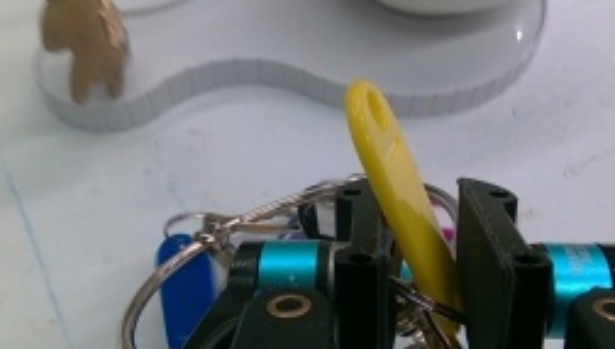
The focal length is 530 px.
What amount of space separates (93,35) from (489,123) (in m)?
0.166

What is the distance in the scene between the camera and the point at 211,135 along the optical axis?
0.236 m

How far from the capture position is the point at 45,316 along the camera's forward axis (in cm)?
19.4

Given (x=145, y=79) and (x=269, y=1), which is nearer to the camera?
(x=145, y=79)

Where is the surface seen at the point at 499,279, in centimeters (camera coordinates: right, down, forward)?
(2.9, 1.6, 7.7)

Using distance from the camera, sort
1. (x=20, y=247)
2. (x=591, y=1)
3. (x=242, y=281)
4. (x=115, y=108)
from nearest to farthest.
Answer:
1. (x=242, y=281)
2. (x=20, y=247)
3. (x=115, y=108)
4. (x=591, y=1)

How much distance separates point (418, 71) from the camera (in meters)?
0.240

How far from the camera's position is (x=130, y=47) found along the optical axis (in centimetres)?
24.5

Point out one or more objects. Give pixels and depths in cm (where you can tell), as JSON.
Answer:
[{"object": "yellow plastic key tag", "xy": [399, 191]}, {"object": "small tan figure-shaped pendant", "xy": [84, 40], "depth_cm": 19.4}]

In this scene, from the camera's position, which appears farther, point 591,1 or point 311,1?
point 591,1

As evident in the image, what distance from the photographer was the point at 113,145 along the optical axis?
233 millimetres

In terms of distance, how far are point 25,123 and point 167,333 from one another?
12.1cm

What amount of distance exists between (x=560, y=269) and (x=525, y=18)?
0.722 feet

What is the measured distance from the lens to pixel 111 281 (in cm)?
20.0

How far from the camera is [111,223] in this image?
213 millimetres

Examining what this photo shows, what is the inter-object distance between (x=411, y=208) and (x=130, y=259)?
13.9cm

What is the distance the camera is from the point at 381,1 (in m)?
0.245

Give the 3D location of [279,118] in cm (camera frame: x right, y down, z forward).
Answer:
(-1.2, -2.5, 24.1)
